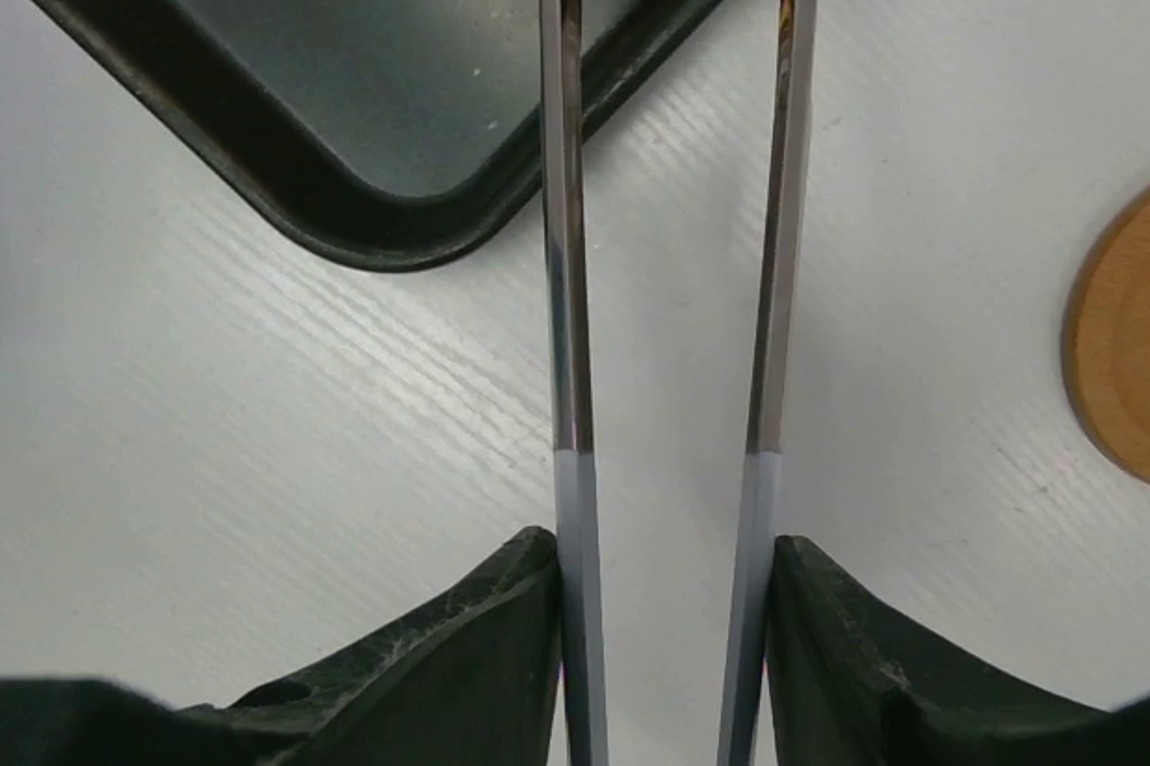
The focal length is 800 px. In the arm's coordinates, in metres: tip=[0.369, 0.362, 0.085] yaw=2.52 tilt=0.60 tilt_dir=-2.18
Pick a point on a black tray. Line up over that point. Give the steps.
Black tray: at (352, 103)
Spot straight below the gripper: (669, 439)
Gap right in the picture: about -0.077 m
Gap up in the picture: about 0.084 m
Picture right, in the arm's axes = (cos(yaw), sin(yaw)) = (cos(2.52), sin(2.52)) = (-0.813, 0.582)
Picture up, in the arm's axes = (-sin(yaw), cos(yaw)) = (-0.582, -0.813)
Move = gap right * picture right + gap up * picture up = -0.077 * (-0.813, 0.582) + 0.084 * (-0.582, -0.813) = (0.014, -0.113) m
New position = tip + move = (0.369, 0.362) + (0.014, -0.113) = (0.383, 0.249) m
Length of the move = sqrt(0.014^2 + (-0.113)^2) = 0.114 m
Already lined up (within 0.02 m)? 0.114 >= 0.02, so no
